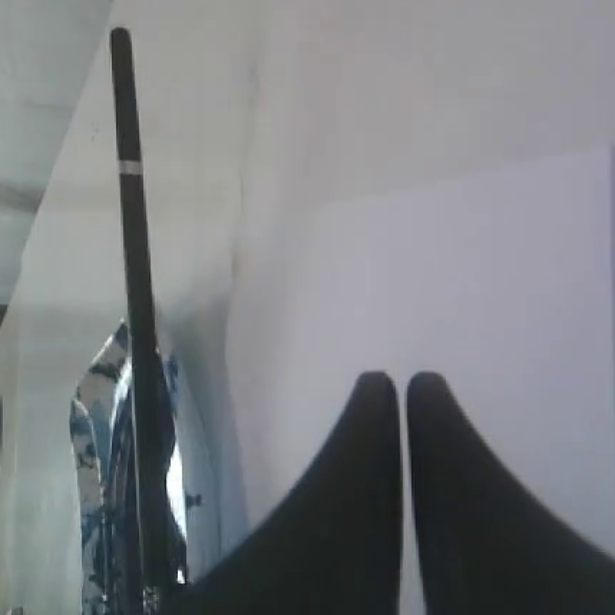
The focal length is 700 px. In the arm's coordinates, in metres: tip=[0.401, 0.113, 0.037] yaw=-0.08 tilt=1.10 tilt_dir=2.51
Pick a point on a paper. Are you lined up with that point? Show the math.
Paper: at (503, 287)
Spot straight below the gripper: (561, 428)
Offset right in the picture ≈ -0.017 m
Offset up in the picture ≈ 0.029 m
Picture right, in the arm's axes = (cos(yaw), sin(yaw)) = (cos(-0.08), sin(-0.08)) = (0.997, -0.080)
Picture up, in the arm's axes = (-sin(yaw), cos(yaw)) = (0.080, 0.997)
Move = offset right × picture right + offset up × picture up = -0.017 × (0.997, -0.080) + 0.029 × (0.080, 0.997) = (-0.015, 0.030) m
Target = tip + move = (0.401, 0.113) + (-0.015, 0.030) = (0.386, 0.143) m
Length of the move = √((-0.015)² + 0.030²) = 0.034 m
Lined up (within 0.02 m)? 0.034 ≥ 0.02, so no
